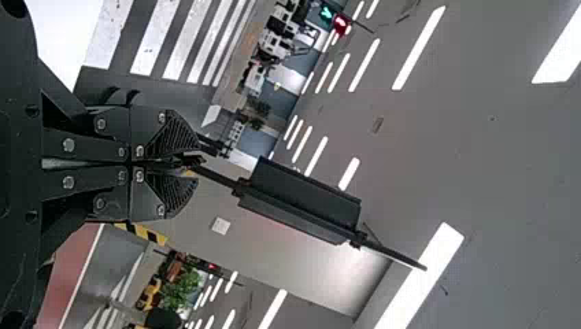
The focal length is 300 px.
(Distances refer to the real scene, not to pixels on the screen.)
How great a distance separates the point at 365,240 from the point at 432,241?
0.872 metres

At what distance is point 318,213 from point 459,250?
1079 millimetres

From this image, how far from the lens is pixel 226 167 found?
2.588 m

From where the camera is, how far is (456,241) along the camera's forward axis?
6.796 ft

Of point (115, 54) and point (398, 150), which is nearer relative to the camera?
point (115, 54)

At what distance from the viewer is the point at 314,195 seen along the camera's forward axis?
5.806 feet

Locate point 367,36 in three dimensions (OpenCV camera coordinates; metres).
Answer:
(1.858, -3.071, 7.162)

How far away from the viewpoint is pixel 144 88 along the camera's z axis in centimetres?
270.0

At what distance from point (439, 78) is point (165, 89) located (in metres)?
3.012

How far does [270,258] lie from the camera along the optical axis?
251.8cm

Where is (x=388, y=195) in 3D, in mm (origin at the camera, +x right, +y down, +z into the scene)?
(1059, 354, 3229)

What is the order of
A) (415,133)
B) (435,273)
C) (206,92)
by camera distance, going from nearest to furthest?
1. (435,273)
2. (415,133)
3. (206,92)

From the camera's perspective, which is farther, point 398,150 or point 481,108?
point 398,150

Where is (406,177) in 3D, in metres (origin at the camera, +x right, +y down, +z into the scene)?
(1.187, 0.151, 3.056)

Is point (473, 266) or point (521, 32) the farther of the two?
point (521, 32)

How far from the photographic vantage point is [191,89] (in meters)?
4.236

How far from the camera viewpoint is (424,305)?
209.2 centimetres

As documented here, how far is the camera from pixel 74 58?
1.498 ft

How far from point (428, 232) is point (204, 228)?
5.986ft

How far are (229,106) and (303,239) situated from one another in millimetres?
4760

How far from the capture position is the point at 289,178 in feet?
5.734

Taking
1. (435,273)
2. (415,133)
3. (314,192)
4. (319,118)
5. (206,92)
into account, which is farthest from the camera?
(319,118)

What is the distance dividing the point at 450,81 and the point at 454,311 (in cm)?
225.5
